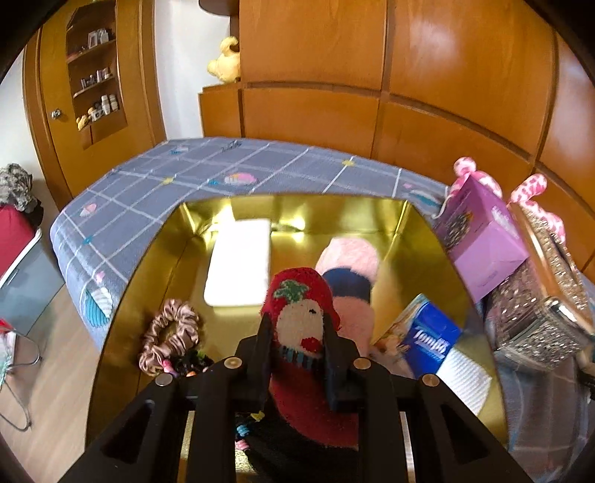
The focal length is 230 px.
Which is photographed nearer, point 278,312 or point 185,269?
point 278,312

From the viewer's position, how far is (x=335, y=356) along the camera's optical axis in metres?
0.082

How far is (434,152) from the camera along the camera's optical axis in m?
0.395

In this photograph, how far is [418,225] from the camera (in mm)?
224

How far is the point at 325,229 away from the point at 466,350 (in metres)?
0.201

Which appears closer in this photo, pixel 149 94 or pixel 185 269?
pixel 185 269

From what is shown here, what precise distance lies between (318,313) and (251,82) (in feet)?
2.140

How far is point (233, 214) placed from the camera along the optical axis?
260mm

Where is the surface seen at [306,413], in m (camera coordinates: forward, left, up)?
(0.087, -0.005, -0.070)

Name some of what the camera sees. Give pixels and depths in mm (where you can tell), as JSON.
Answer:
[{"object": "blue tissue pack", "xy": [428, 338], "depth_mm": 140}, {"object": "gold box", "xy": [428, 238], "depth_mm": 207}, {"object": "pink-and-navy fuzzy sock", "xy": [351, 275], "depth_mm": 175}, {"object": "purple carton", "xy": [480, 238], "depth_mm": 145}, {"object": "fuzzy red sock", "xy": [301, 320], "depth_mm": 106}, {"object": "beige scrunchie", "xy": [169, 334]}]

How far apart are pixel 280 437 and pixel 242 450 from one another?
27mm

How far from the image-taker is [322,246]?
25.8 cm

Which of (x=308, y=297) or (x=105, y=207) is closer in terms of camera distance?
(x=308, y=297)

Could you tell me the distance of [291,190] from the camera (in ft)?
1.147

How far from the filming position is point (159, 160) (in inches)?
20.01

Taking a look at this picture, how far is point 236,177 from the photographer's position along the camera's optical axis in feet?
1.285

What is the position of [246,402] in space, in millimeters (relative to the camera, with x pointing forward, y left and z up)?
(64, 16, -47)

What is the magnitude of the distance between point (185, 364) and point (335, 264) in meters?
0.138
